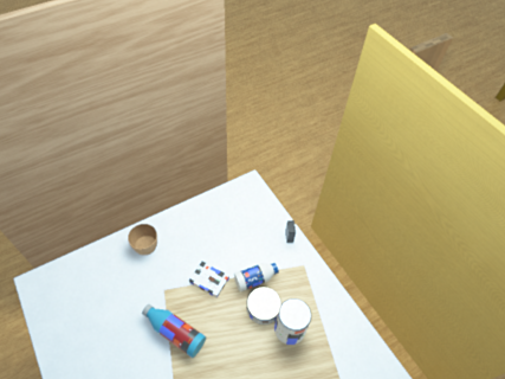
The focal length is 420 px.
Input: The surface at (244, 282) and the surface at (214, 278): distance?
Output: 8.0 cm
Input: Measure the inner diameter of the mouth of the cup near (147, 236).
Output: 7.4 cm
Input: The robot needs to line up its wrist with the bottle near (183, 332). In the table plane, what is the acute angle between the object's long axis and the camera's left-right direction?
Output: 33 deg
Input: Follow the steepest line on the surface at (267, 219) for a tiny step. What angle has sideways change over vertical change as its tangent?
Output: 90 deg
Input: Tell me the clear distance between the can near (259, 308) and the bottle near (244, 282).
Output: 1.0 cm
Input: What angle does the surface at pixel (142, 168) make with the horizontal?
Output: 90 deg
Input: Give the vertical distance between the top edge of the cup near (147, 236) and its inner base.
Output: 5.1 cm
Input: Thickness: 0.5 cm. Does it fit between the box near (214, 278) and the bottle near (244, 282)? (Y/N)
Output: Y
